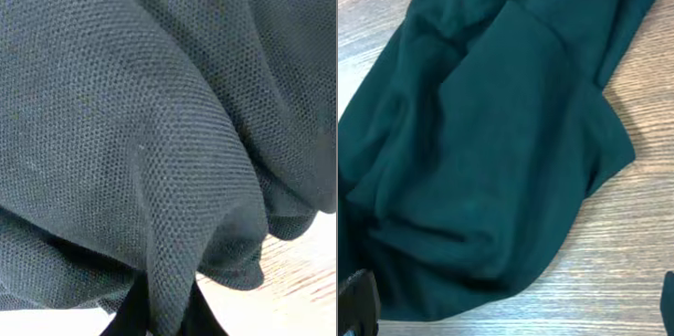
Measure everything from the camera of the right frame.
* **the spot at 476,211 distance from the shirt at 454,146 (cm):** 5
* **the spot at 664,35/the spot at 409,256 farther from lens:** spot at 409,256
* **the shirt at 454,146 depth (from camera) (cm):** 27
